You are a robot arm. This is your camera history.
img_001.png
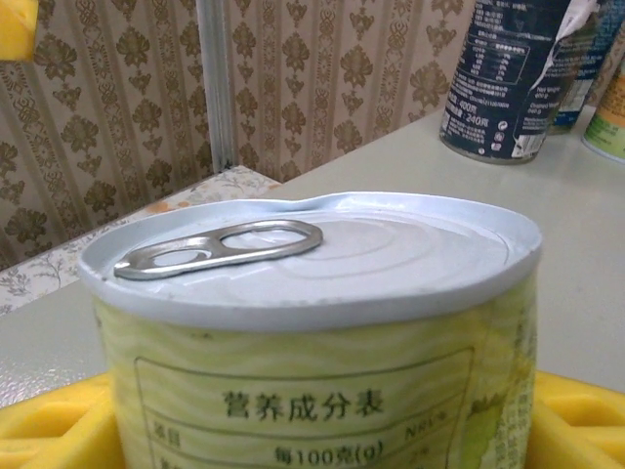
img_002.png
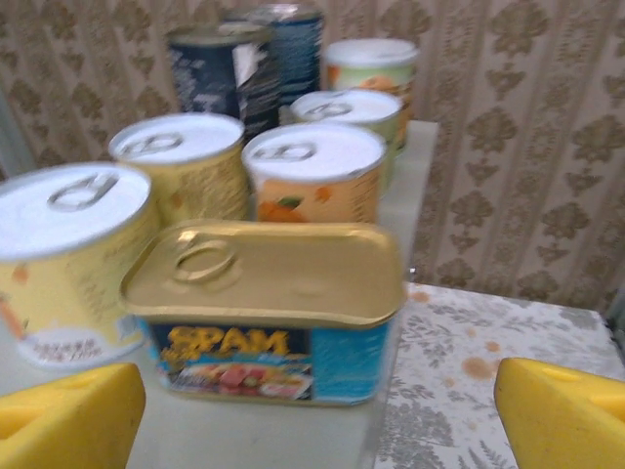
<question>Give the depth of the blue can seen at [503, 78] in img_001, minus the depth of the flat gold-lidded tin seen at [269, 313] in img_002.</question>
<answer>0.110 m</answer>
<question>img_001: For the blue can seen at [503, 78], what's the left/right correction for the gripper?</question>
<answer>Right: 0.116 m</answer>
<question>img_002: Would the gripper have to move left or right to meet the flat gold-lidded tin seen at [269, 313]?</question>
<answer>Left</answer>
